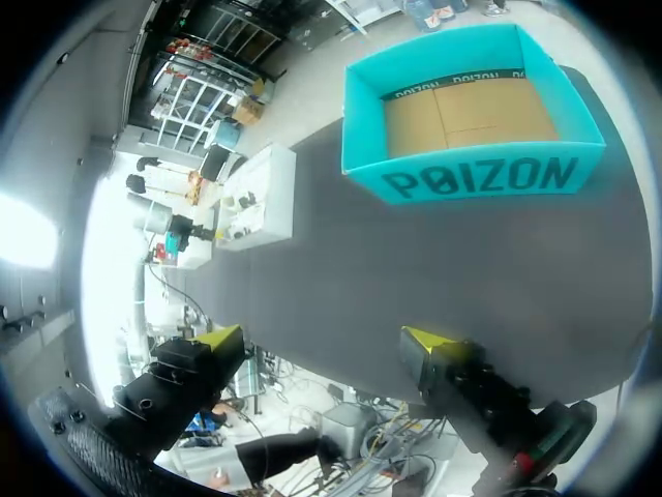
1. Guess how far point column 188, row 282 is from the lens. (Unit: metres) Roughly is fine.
approximately 1.51 metres
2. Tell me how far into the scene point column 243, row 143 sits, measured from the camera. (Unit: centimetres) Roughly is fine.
approximately 305 centimetres
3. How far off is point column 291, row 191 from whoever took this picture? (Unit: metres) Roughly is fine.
approximately 0.65 metres
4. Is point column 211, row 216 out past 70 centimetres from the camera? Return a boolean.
true
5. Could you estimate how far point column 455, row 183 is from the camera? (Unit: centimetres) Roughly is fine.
approximately 28 centimetres
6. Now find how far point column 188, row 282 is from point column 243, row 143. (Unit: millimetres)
approximately 2505 millimetres
